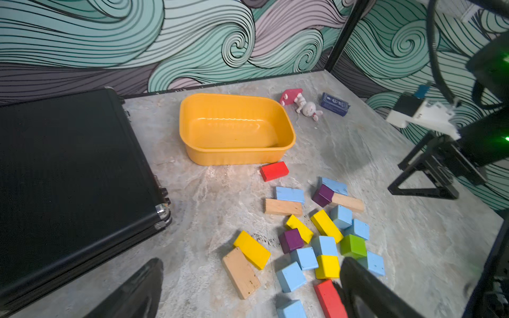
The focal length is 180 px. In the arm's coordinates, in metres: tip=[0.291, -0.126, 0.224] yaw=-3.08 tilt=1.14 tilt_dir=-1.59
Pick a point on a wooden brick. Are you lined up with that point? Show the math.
Wooden brick: at (239, 269)
Going straight down, the gripper lands at: (223, 294)
Gap right in the image ≈ 0.019 m
Gap up in the image ≈ 0.026 m
Image right, in the arm's axes = (cos(yaw), sin(yaw)) = (cos(-3.08), sin(-3.08)) = (-0.998, -0.062)
Image up, in the arm's axes = (-sin(yaw), cos(yaw)) = (0.062, -0.998)
Move = gap right × image right + gap up × image up = 0.019 × (-0.998, -0.062) + 0.026 × (0.062, -0.998) = (-0.017, -0.027) m
Target = tip + move = (0.291, -0.126) + (-0.017, -0.027) = (0.274, -0.153) m
Length of the move = √((-0.017)² + (-0.027)²) = 0.032 m
Lined up (within 0.02 m)? 0.032 ≥ 0.02, so no
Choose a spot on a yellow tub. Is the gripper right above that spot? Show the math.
Yellow tub: at (236, 129)
Going straight down, the gripper lands at: (223, 294)
Gap right in the image ≈ 0.000 m
Gap up in the image ≈ 0.324 m
Image right, in the arm's axes = (cos(yaw), sin(yaw)) = (cos(-3.08), sin(-3.08)) = (-0.998, -0.062)
Image up, in the arm's axes = (-sin(yaw), cos(yaw)) = (0.062, -0.998)
Move = gap right × image right + gap up × image up = 0.000 × (-0.998, -0.062) + 0.324 × (0.062, -0.998) = (0.020, -0.323) m
Target = tip + move = (0.291, -0.126) + (0.020, -0.323) = (0.311, -0.449) m
Length of the move = √(0.020² + (-0.323)²) = 0.324 m
Lined up (within 0.02 m)? 0.324 ≥ 0.02, so no
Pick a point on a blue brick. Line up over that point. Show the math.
Blue brick: at (290, 275)
Going straight down, the gripper lands at: (223, 294)
Gap right in the image ≈ 0.097 m
Gap up in the image ≈ 0.021 m
Image right, in the arm's axes = (cos(yaw), sin(yaw)) = (cos(-3.08), sin(-3.08)) = (-0.998, -0.062)
Image up, in the arm's axes = (-sin(yaw), cos(yaw)) = (0.062, -0.998)
Move = gap right × image right + gap up × image up = 0.097 × (-0.998, -0.062) + 0.021 × (0.062, -0.998) = (-0.096, -0.027) m
Target = tip + move = (0.291, -0.126) + (-0.096, -0.027) = (0.195, -0.153) m
Length of the move = √((-0.096)² + (-0.027)²) = 0.100 m
Lined up to begin with (within 0.02 m)? 0.100 ≥ 0.02, so no
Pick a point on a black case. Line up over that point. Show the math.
Black case: at (82, 199)
Going straight down, the gripper lands at: (223, 294)
Gap right in the image ≈ -0.202 m
Gap up in the image ≈ 0.091 m
Image right, in the arm's axes = (cos(yaw), sin(yaw)) = (cos(-3.08), sin(-3.08)) = (-0.998, -0.062)
Image up, in the arm's axes = (-sin(yaw), cos(yaw)) = (0.062, -0.998)
Move = gap right × image right + gap up × image up = -0.202 × (-0.998, -0.062) + 0.091 × (0.062, -0.998) = (0.207, -0.078) m
Target = tip + move = (0.291, -0.126) + (0.207, -0.078) = (0.498, -0.204) m
Length of the move = √(0.207² + (-0.078)²) = 0.221 m
Lined up to begin with (within 0.02 m)? 0.221 ≥ 0.02, so no
